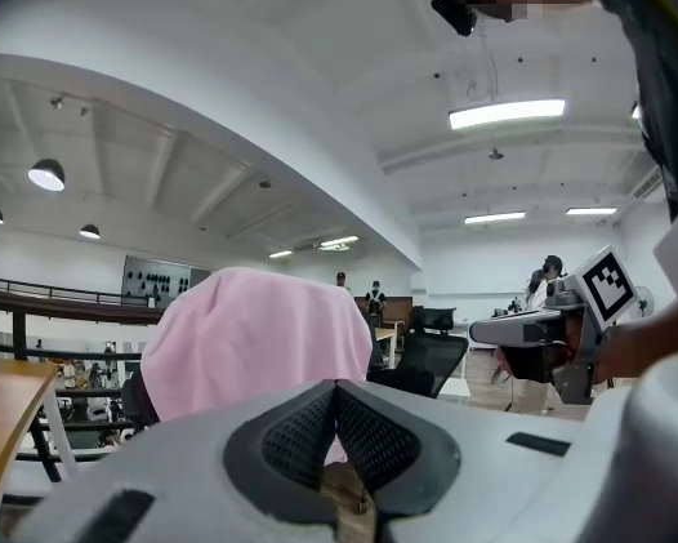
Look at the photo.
Q1. what is distance of the point at 389,132 to the camera
Reply in plain English.
A1. The point at 389,132 sits 271 centimetres from the camera.

Q2. what is distance of the point at 484,392 to the camera
Reply in plain English.
A2. The point at 484,392 sits 221 centimetres from the camera.

Q3. what is distance of the point at 416,289 to the camera
Reply in plain English.
A3. The point at 416,289 sits 522 centimetres from the camera.

Q4. what is distance of the point at 329,279 to the camera
Reply in plain English.
A4. The point at 329,279 sits 636 centimetres from the camera.

Q5. what is distance of the point at 317,227 to the camera
Reply in plain English.
A5. The point at 317,227 sits 586 centimetres from the camera.

